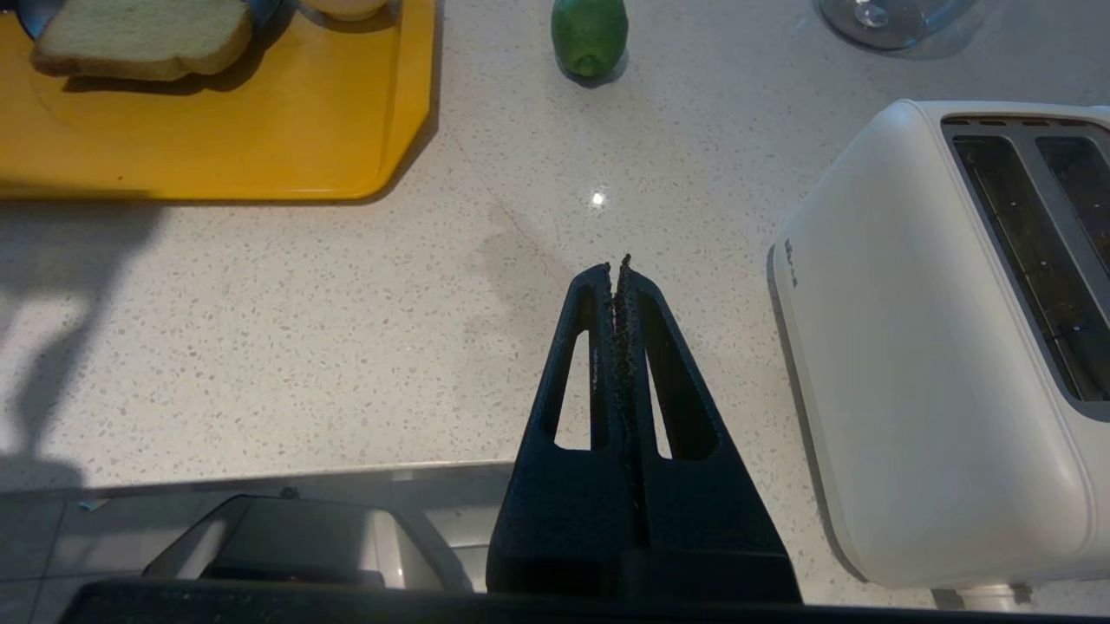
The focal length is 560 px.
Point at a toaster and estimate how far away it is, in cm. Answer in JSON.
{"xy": [944, 347], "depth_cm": 23.4}
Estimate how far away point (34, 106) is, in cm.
41.5
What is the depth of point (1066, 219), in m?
0.241
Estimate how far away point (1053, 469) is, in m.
0.191
